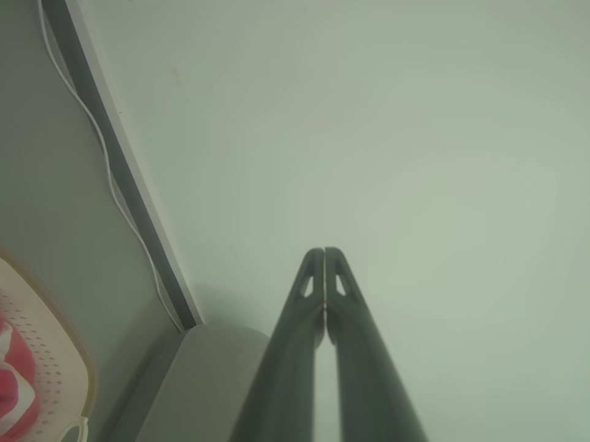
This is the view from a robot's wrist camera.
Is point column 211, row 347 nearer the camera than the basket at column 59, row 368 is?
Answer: No
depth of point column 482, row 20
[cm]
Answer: 48.7
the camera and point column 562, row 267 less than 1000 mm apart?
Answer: Yes
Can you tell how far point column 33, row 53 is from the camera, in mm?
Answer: 565
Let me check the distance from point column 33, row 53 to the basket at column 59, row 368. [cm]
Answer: 53.7
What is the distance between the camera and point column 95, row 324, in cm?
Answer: 65.4
